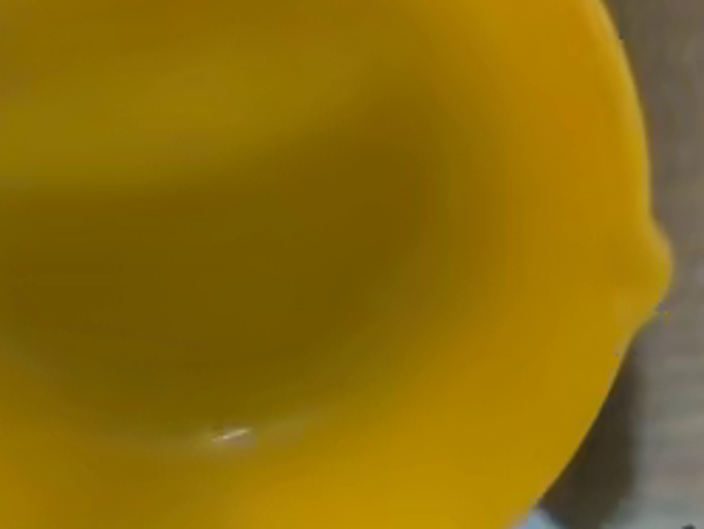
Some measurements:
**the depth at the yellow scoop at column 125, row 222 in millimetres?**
88

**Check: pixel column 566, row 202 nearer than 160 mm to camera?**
Yes.

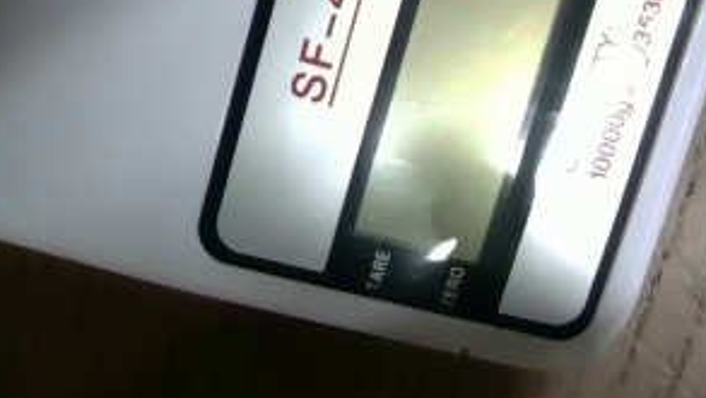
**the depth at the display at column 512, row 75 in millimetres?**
102

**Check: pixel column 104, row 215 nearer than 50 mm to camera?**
No.

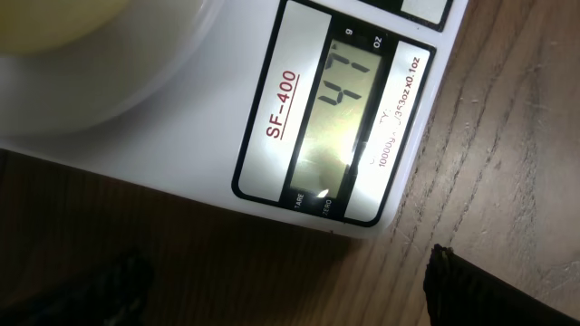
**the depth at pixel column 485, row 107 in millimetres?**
121

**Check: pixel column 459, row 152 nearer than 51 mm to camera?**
No.

